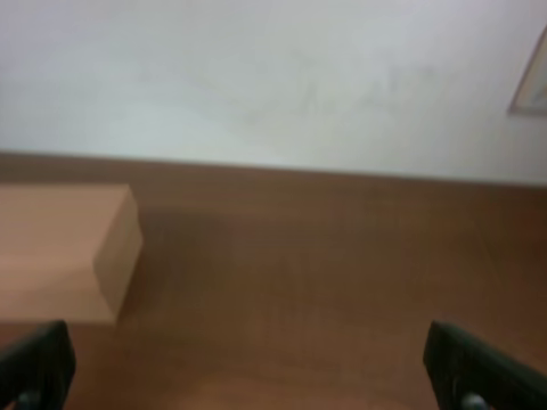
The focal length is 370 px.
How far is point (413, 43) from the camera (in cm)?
53.9
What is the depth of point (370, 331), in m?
0.411
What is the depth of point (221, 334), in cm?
41.0
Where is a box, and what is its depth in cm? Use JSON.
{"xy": [25, 255], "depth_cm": 36.7}
